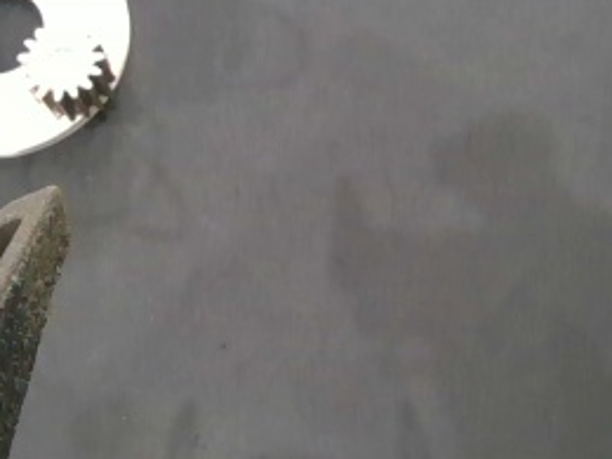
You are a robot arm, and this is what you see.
From the lens, point column 67, row 283 is about 0.374 metres away.
Point column 563, row 118 appears at a camera distance of 0.403 metres.
The range from the camera to point column 551, row 55 is 0.411 metres.
A string stretched from point column 415, row 330 to point column 526, row 420 would measure 0.067 metres.
Point column 526, row 420 lies at roughly 0.364 metres from the camera.
